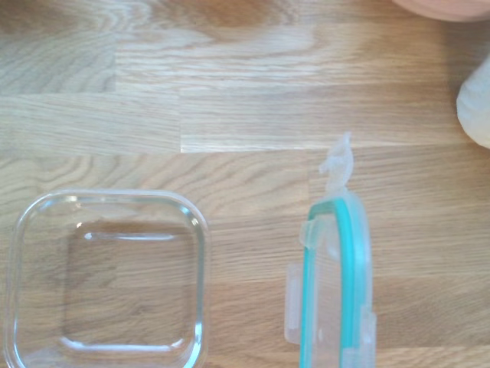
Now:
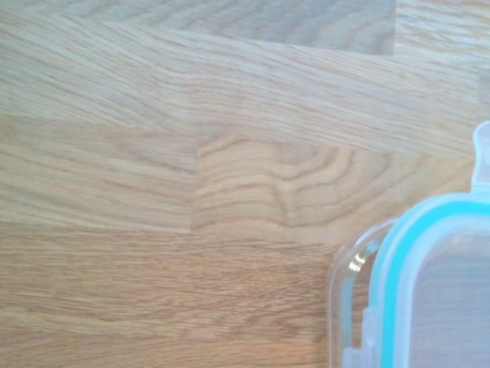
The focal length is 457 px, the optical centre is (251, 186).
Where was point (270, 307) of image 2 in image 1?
[40, 267]
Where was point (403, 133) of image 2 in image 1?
[126, 141]
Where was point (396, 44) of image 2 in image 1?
[117, 83]
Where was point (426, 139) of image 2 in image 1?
[143, 143]
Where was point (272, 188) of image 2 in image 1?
[38, 188]
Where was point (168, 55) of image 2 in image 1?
out of view
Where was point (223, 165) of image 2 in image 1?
[4, 177]
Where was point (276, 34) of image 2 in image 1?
[35, 89]
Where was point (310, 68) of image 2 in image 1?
[59, 107]
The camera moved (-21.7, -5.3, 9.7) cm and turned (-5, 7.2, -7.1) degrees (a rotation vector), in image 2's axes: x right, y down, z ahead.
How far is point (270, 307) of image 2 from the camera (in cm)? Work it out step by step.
Same point in image 1: (40, 267)
Lens distortion: small
Without the rotation = (40, 267) rotated by (5, -7.2, 7.1) degrees = (-38, 199)
Parallax in x = -38 - 270 = -308 px
Pixels from centre = -38 - 251 = -289 px
Depth = (focal length * move right - pixels from centre * move ahead) / parallax = (457 * (-21.7) - (-289) * 9.7) / (-308) = (-9916.9 - (-2803.3)) / (-308) = -7113.6 / (-308) = 23.1 cm
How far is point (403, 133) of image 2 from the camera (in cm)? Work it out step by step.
Same point in image 1: (126, 141)
Lens distortion: small
Without the rotation = (126, 141) rotated by (5, -7.2, 7.1) degrees = (69, 78)
Parallax in x = 69 - 403 = -334 px
Pixels from centre = 69 - 251 = -182 px
Depth = (focal length * move right - pixels from centre * move ahead) / parallax = (457 * (-21.7) - (-182) * 9.7) / (-334) = (-9916.9 - (-1765.4)) / (-334) = -8151.5 / (-334) = 24.4 cm
